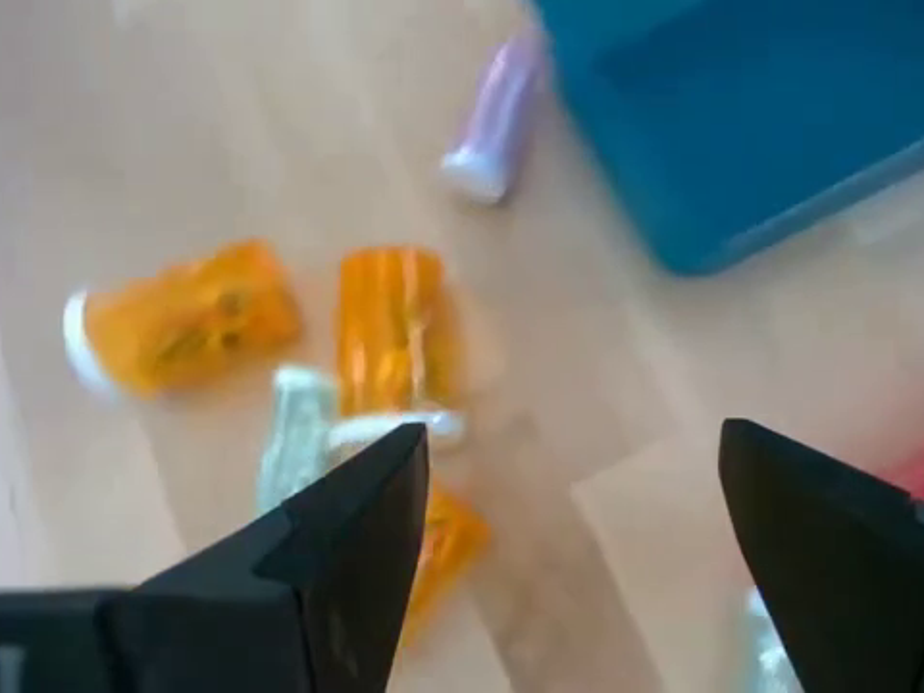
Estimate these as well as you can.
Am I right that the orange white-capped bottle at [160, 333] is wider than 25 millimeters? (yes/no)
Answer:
Yes
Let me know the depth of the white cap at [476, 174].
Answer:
248 millimeters
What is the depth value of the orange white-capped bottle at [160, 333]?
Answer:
221 millimeters
